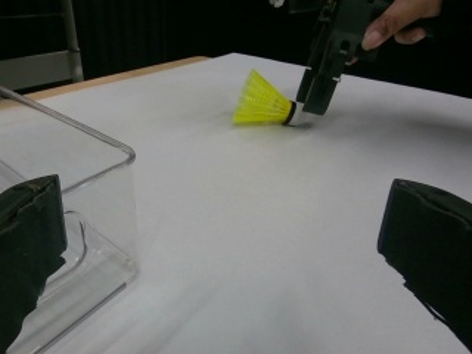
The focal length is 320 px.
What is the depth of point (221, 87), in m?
0.498
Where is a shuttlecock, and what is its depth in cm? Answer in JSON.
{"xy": [260, 102], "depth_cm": 36.0}
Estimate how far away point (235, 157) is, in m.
0.314
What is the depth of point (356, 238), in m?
0.222
